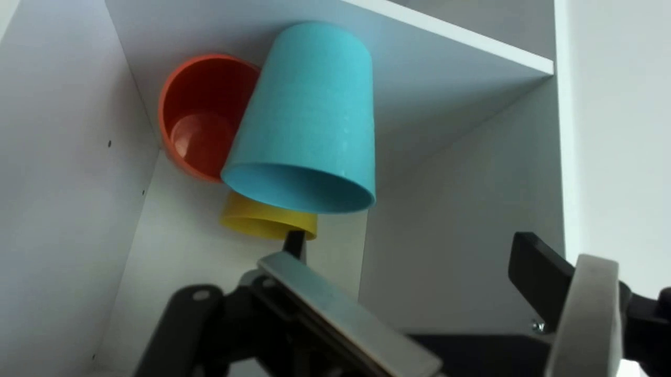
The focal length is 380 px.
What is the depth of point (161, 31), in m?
0.223
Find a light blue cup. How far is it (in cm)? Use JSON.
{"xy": [314, 115], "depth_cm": 17.3}
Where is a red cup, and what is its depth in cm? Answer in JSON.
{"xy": [202, 123], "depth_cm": 28.7}
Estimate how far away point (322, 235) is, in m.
0.423
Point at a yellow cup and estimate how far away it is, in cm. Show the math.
Position in the image: (267, 215)
Opposite edges: (224, 209), (316, 234)
Size in the image = sqrt((316 - 224)^2 + (234 - 209)^2) = 95 px
Physical size ≈ 7.2 cm
Distance = focal length * physical size / size in the image = 380 * 7.2 / 95 = 28.8 cm
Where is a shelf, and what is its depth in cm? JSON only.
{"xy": [451, 39], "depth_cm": 20.0}
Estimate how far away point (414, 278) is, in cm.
31.6
